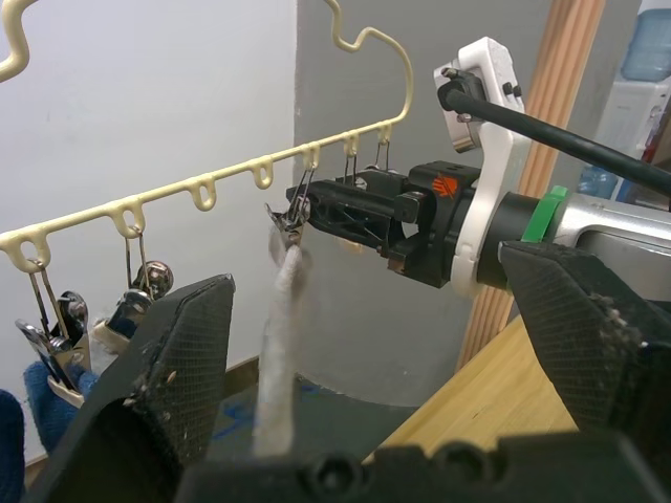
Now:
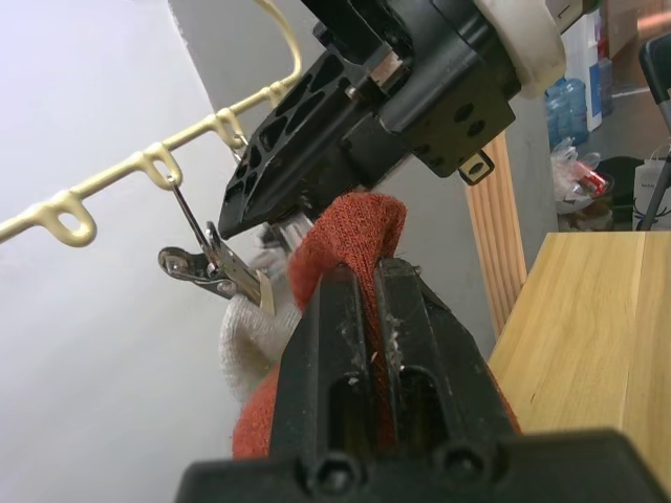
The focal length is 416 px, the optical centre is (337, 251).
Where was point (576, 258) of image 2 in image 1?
hidden
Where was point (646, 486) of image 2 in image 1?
on the gripper
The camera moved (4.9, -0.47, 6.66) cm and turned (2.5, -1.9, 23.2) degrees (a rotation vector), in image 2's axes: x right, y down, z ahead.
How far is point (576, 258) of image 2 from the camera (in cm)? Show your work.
In image 1: hidden, so can't triangulate
Estimated depth: about 44.0 cm
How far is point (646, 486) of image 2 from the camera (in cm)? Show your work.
In image 1: it moves with the camera, so can't triangulate
Estimated depth: about 4.5 cm
